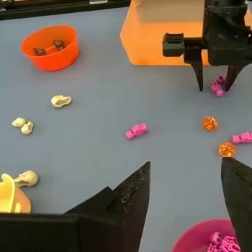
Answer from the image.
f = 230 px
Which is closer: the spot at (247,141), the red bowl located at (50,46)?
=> Closer: the spot at (247,141)
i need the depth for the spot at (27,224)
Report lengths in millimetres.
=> I'd estimate 38mm.
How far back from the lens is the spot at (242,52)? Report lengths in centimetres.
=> The depth is 28.3cm.
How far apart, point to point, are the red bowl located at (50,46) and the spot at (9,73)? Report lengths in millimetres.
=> 109mm or so.
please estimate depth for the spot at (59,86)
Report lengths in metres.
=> The spot at (59,86) sits about 0.489m away.
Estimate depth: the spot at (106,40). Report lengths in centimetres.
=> Roughly 56.5cm from the viewpoint.
